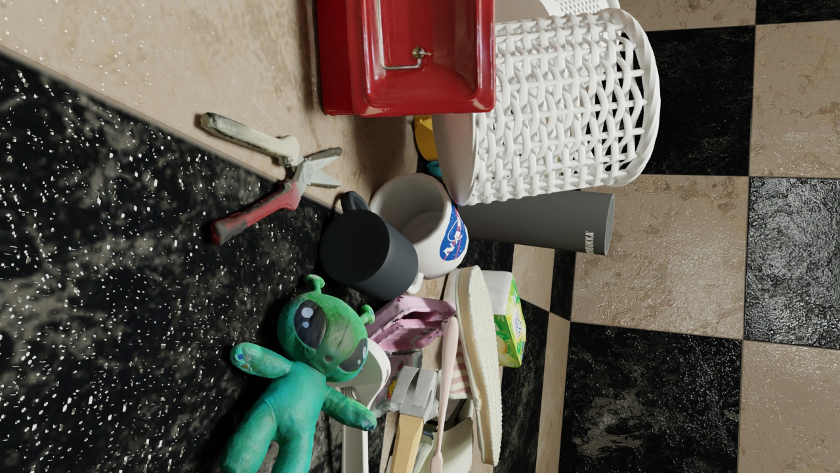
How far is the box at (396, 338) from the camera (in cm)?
70.9
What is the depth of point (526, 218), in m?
0.799
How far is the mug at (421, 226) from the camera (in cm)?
66.6
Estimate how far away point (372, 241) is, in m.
0.549
